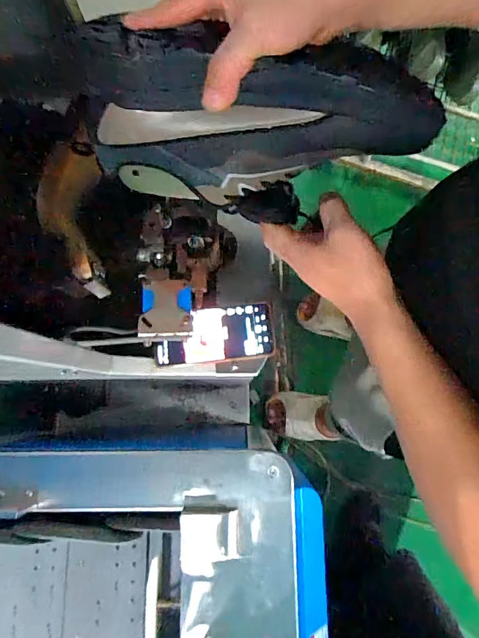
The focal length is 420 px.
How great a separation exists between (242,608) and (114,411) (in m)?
0.659

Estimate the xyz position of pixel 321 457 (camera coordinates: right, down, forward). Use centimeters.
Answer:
(23.8, 40.1, 125.5)

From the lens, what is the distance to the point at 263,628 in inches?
24.94

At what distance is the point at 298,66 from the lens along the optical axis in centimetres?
31.5

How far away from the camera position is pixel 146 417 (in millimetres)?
1169

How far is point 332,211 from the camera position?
37.2 centimetres

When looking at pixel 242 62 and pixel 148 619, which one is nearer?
pixel 242 62

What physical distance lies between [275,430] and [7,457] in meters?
0.799

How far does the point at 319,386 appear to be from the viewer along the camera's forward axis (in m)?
1.366

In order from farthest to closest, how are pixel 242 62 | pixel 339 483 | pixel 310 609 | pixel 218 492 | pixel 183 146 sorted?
1. pixel 339 483
2. pixel 310 609
3. pixel 218 492
4. pixel 183 146
5. pixel 242 62

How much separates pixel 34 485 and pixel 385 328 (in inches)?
21.99

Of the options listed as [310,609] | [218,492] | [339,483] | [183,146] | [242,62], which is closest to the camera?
[242,62]

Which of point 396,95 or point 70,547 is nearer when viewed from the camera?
point 396,95

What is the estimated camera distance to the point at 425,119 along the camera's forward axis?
13.54 inches

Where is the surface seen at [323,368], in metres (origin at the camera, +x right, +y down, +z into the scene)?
(0.269, 0.158, 1.372)

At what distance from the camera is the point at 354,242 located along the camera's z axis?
363 mm

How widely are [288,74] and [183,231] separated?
27.2 centimetres

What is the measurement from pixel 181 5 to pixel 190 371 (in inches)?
16.64

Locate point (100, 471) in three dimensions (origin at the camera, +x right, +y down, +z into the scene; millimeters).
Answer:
(-204, 224, 637)

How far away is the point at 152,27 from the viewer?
0.334 m

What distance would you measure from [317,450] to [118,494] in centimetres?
76.7

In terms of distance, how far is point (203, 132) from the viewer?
0.360 m

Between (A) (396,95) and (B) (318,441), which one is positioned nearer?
(A) (396,95)
